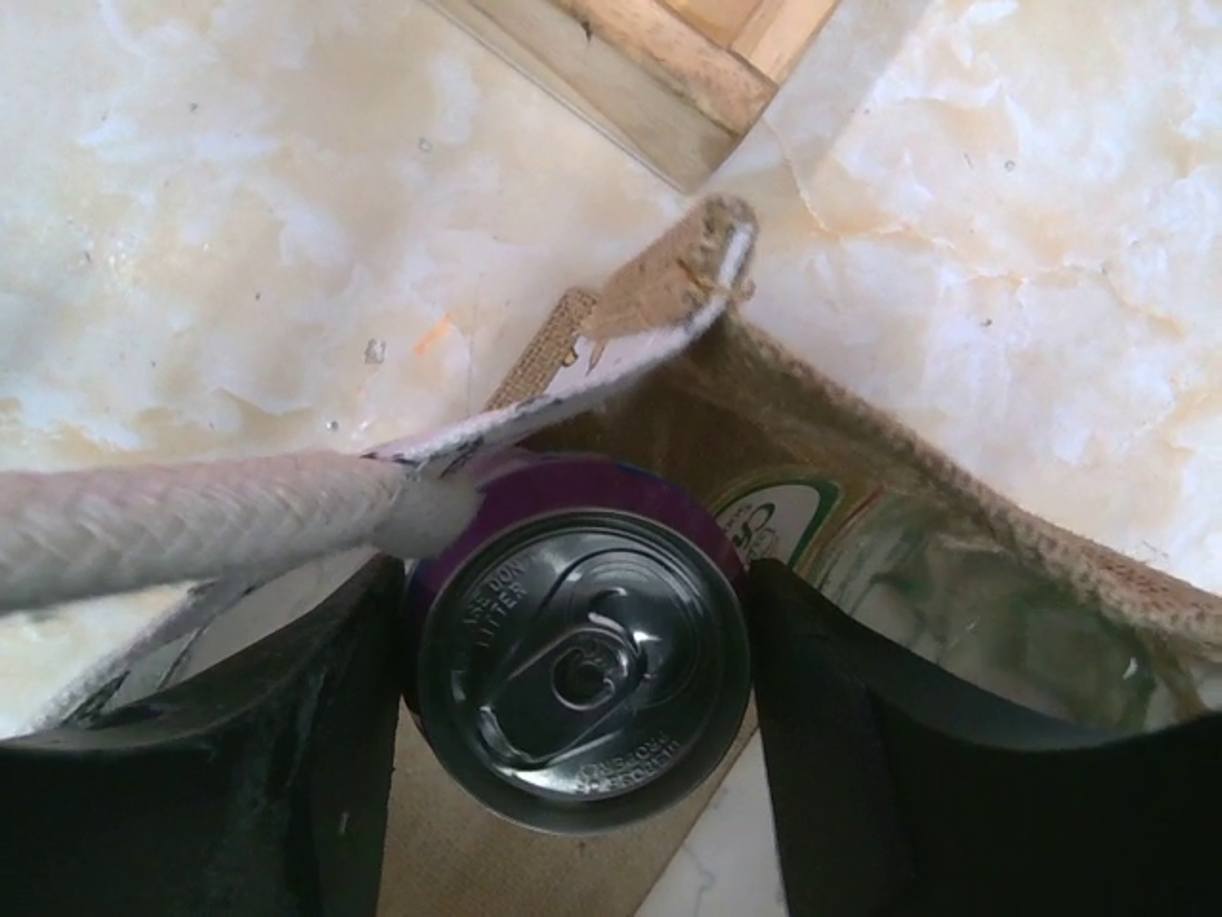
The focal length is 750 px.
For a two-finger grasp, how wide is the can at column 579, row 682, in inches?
The real width of the can at column 579, row 682 is roughly 2.1 inches.
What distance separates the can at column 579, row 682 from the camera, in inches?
The image puts the can at column 579, row 682 at a depth of 4.5 inches.
